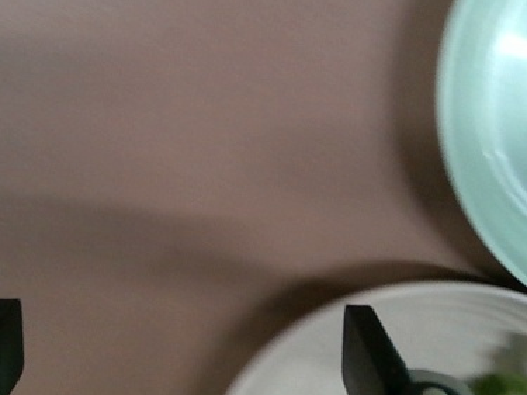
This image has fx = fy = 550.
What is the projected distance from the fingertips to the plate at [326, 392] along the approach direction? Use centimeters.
The plate at [326, 392]: 7.1 centimeters.
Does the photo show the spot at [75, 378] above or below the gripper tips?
The spot at [75, 378] appears below the gripper tips in the photo.
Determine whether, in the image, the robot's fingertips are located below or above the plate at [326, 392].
In the image, the robot's fingertips are above the plate at [326, 392].
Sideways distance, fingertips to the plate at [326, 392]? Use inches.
Approximately 2.3 inches right.
